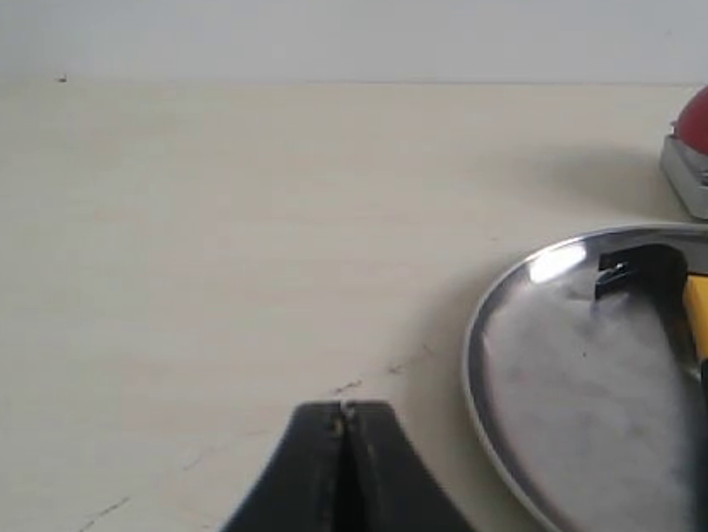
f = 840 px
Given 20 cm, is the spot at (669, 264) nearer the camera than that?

no

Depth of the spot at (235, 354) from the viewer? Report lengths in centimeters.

40.0

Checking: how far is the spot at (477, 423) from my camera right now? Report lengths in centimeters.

35.0

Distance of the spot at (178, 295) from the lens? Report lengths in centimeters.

43.9

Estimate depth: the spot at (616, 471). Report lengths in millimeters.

345

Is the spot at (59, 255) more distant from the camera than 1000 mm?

no

